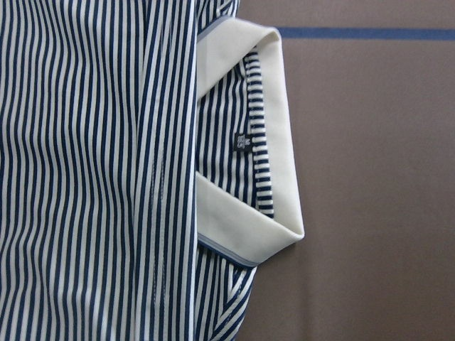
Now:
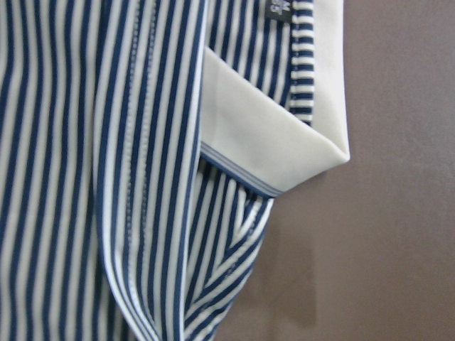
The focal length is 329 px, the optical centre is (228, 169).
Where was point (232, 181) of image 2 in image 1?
[223, 259]
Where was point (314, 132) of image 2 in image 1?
[273, 222]
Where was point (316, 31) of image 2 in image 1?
[270, 153]
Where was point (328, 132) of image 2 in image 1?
[285, 219]
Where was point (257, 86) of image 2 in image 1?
[234, 194]
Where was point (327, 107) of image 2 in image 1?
[283, 203]
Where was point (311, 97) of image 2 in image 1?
[271, 198]
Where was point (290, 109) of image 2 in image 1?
[259, 206]
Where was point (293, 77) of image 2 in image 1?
[257, 186]
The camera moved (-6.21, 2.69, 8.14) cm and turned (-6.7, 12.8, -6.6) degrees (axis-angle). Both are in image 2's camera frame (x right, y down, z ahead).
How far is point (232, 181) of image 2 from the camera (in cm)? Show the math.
Match in image 1: (223, 259)
Lens distortion: small
Without the rotation = (223, 259) rotated by (6.7, -12.8, 6.6) degrees = (141, 215)
Shift in x = 141 − 232 = -91 px
Pixels from centre = 141 − 228 = -87 px
Depth = (focal length × move right − pixels from centre × move ahead) / shift = (329 × (-6.21) − (-87) × 8.14) / (-91) = (-2043.09 − (-708.18)) / (-91) = -1334.91 / (-91) = 14.7 cm
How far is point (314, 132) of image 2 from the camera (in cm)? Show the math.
Match in image 1: (273, 222)
Lens distortion: small
Without the rotation = (273, 222) rotated by (6.7, -12.8, 6.6) degrees = (195, 183)
Shift in x = 195 − 314 = -119 px
Pixels from centre = 195 − 228 = -33 px
Depth = (focal length × move right − pixels from centre × move ahead) / shift = (329 × (-6.21) − (-33) × 8.14) / (-119) = (-2043.09 − (-268.62)) / (-119) = -1774.47 / (-119) = 14.9 cm
